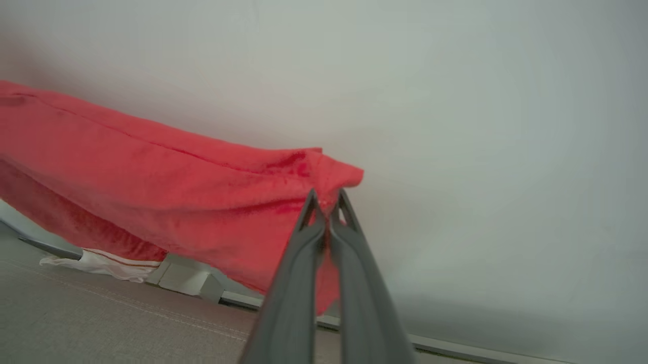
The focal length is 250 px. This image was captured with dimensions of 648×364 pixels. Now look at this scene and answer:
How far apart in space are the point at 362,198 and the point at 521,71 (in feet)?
0.467

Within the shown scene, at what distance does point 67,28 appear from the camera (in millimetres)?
175

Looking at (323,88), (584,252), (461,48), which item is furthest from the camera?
(584,252)

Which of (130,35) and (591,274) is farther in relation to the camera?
(591,274)

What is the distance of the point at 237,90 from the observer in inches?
7.22

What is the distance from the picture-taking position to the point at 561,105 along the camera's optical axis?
0.150 m

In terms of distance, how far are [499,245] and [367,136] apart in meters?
0.170

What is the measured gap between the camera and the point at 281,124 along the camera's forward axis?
194 millimetres

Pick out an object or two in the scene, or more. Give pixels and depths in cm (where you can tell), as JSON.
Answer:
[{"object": "pale wall", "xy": [455, 101], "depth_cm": 15.9}, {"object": "garment", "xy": [152, 182]}]

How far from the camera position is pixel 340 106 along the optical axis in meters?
0.176

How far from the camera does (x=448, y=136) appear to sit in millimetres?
174

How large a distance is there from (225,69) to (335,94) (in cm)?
8.0

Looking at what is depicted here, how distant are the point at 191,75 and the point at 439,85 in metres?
0.173

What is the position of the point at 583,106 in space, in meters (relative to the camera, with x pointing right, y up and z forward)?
(0.164, 0.047, 0.151)

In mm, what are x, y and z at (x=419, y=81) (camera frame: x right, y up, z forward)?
(60, 62, 155)

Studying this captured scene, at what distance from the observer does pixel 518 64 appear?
141 mm

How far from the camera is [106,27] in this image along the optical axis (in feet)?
0.557

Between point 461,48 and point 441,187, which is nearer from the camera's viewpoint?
point 461,48
